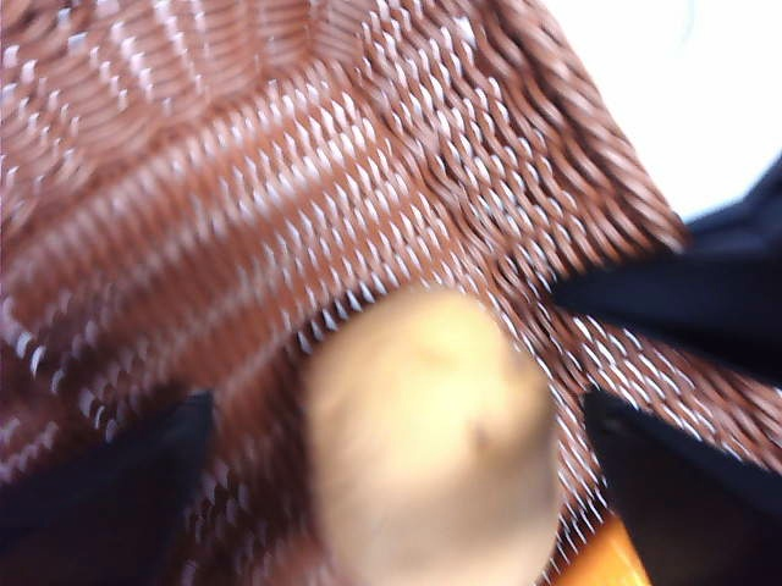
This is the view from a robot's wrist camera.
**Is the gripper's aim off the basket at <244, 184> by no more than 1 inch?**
no

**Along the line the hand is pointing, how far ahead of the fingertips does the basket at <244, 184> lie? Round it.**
The basket at <244, 184>: 4 centimeters.

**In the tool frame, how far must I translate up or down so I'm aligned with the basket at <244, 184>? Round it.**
It's 5 centimeters up in the gripper's frame.

